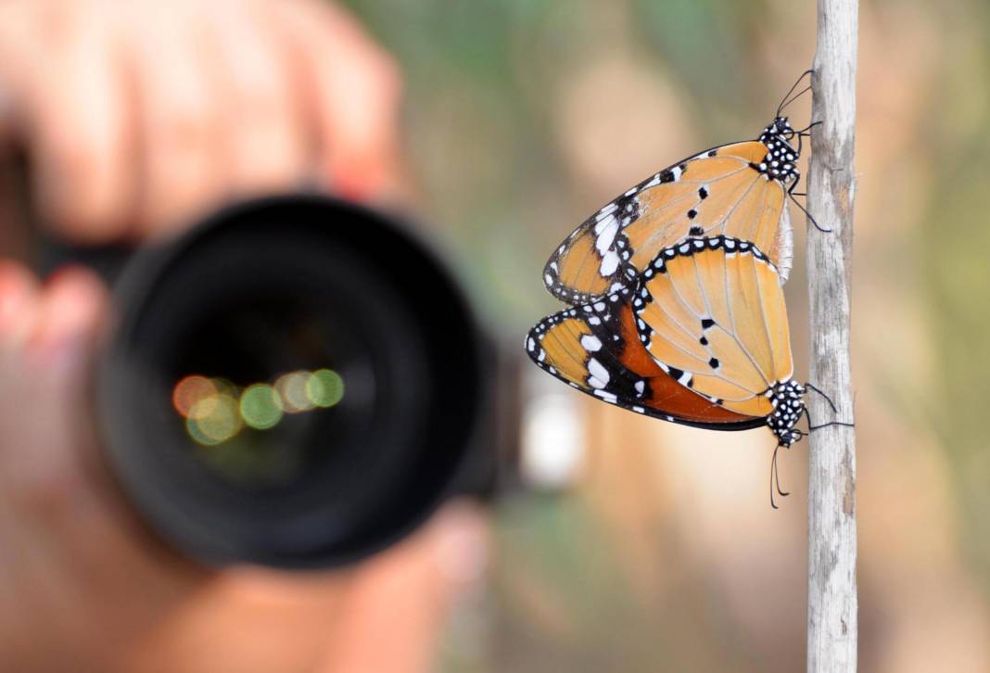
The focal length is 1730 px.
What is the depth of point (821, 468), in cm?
24.6
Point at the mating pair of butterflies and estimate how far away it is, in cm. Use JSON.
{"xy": [685, 293], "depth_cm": 26.6}
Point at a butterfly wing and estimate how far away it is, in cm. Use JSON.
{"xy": [672, 220], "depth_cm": 26.5}
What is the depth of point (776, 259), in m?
0.254
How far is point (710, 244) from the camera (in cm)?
26.1
